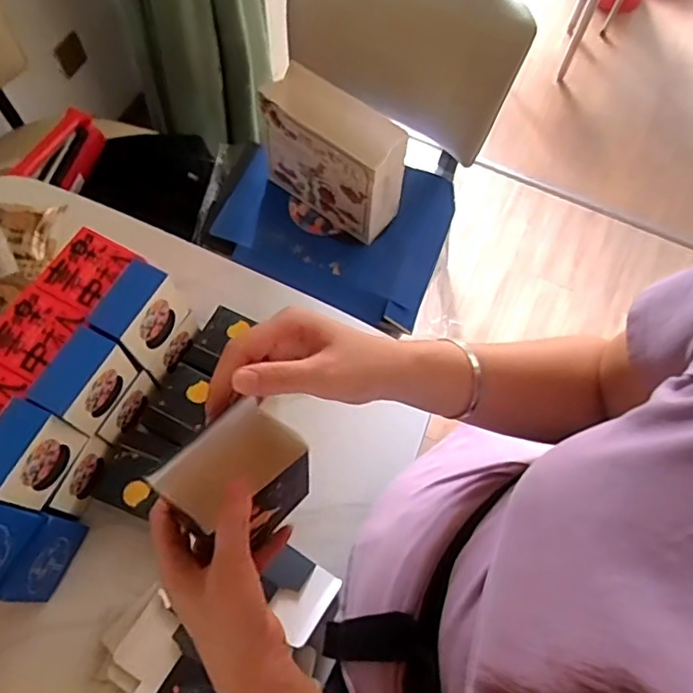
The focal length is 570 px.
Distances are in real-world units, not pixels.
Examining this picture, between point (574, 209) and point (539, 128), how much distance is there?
33.5 cm

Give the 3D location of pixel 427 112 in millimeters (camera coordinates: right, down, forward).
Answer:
(152, -440, 1079)

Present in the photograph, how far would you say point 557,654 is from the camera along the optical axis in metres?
0.26

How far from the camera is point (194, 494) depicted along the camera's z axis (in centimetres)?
35.4

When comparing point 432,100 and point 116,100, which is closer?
point 432,100

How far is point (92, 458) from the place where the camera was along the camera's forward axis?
637mm

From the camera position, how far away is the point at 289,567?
0.65m

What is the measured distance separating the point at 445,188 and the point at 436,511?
2.707 feet

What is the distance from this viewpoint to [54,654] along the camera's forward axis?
0.61 metres

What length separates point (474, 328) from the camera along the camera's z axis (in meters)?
1.61

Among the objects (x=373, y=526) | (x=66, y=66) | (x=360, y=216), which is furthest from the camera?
(x=66, y=66)

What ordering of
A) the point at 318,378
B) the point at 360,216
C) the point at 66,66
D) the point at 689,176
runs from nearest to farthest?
the point at 318,378 < the point at 360,216 < the point at 66,66 < the point at 689,176

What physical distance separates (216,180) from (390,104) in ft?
1.31

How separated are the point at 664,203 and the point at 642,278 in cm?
42.2

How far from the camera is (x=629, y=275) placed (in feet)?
5.29

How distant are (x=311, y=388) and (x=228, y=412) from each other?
58 millimetres

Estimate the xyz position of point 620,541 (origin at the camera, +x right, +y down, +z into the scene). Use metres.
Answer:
(0.129, 0.092, 0.271)

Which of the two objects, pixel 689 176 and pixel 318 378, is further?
pixel 689 176

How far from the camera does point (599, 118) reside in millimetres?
1809

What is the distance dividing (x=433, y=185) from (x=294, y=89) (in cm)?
32.6

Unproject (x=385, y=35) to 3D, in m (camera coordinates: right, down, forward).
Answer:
(0.070, -0.563, 1.039)

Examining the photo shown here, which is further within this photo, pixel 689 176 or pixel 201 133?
pixel 689 176

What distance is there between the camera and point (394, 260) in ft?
3.62
